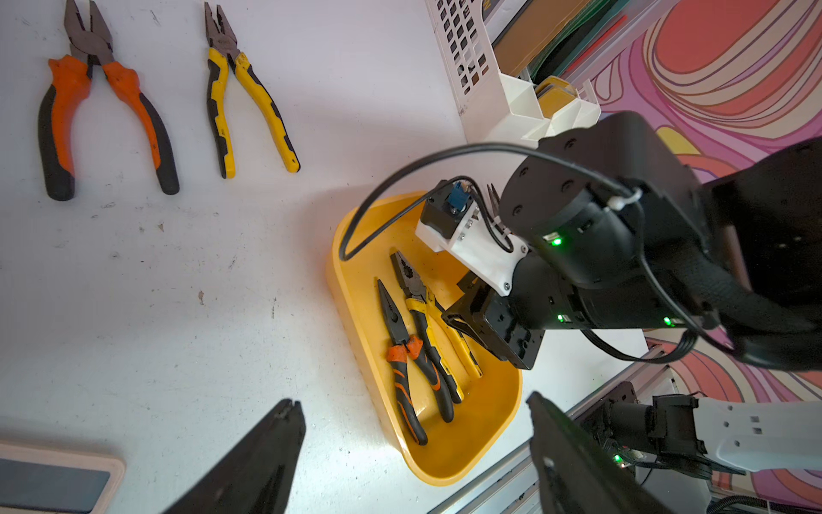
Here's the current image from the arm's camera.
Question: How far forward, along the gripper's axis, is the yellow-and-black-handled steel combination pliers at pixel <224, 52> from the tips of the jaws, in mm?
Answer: 278 mm

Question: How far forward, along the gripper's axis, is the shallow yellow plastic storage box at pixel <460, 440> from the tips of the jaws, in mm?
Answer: 115 mm

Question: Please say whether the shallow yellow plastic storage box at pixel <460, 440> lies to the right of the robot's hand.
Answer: yes

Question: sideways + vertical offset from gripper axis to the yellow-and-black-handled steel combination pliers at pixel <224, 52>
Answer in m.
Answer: left 0.187 m and up 0.126 m

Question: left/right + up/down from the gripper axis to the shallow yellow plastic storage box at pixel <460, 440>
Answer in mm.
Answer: right 50 mm and down 198 mm

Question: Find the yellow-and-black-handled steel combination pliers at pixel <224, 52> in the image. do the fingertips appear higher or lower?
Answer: lower

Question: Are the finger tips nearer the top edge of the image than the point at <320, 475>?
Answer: yes

